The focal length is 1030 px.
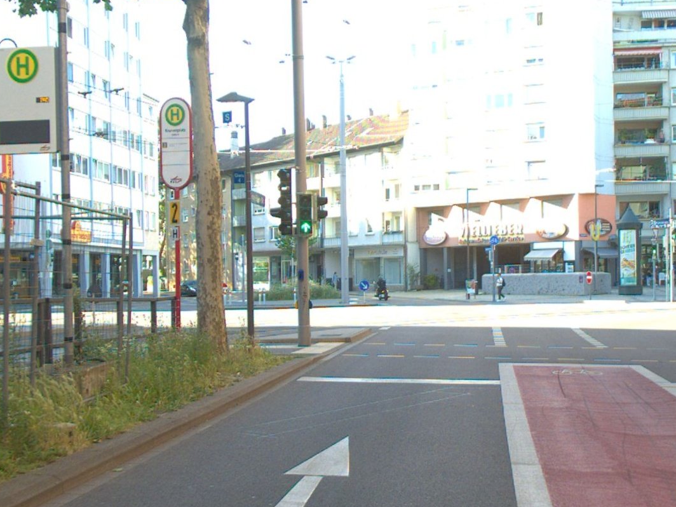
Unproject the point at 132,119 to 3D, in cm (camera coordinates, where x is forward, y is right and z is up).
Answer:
(7993, -1569, 974)

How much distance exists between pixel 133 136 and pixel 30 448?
73.9m

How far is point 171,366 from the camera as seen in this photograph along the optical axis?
12.2 metres

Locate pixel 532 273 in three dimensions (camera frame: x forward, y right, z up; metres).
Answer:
(70.20, 13.44, -1.31)

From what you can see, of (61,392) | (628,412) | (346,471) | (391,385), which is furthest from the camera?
(391,385)

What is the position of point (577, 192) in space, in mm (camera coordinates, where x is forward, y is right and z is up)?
(76017, 17950, 4329)

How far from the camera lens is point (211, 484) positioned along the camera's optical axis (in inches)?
300

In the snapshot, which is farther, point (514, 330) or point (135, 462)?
point (514, 330)

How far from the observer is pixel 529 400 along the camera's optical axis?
12.5m

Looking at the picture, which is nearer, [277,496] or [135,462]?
[277,496]

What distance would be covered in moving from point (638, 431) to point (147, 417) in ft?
15.9

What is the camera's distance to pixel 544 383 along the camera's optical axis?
1444 cm

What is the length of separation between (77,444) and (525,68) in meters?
72.7

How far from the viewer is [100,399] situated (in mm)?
9795

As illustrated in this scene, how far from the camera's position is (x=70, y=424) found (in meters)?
8.46

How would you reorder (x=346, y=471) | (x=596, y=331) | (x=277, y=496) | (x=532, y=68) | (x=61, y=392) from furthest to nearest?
(x=532, y=68), (x=596, y=331), (x=61, y=392), (x=346, y=471), (x=277, y=496)

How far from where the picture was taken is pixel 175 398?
37.1 ft

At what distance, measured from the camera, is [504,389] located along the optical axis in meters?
13.7

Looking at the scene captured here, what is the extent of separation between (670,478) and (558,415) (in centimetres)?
347

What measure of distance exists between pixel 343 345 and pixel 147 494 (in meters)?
14.5

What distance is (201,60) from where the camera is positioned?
17.7 m

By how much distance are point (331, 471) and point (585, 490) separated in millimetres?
1982
